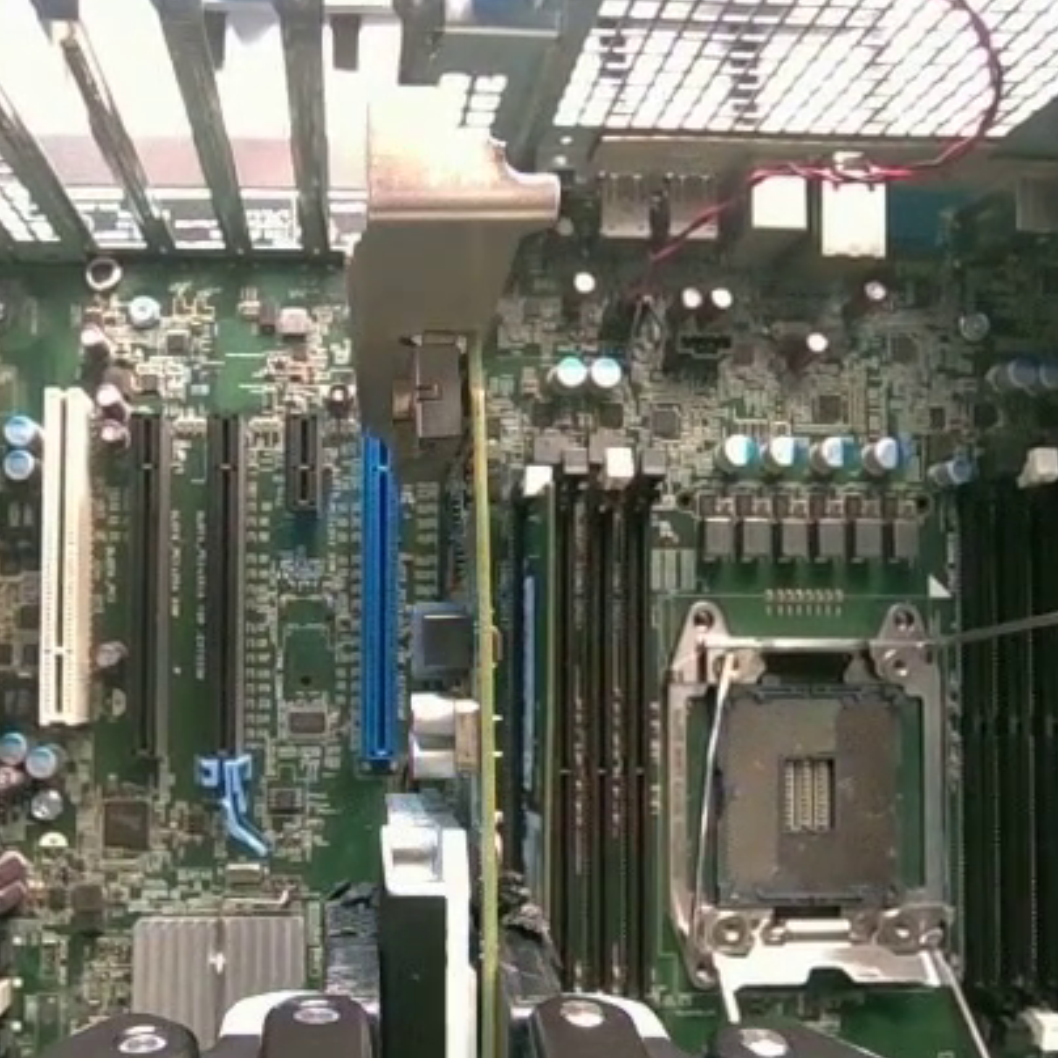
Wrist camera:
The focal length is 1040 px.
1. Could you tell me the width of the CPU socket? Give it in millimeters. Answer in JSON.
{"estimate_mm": 78}
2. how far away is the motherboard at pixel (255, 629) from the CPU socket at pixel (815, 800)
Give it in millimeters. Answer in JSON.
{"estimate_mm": 158}
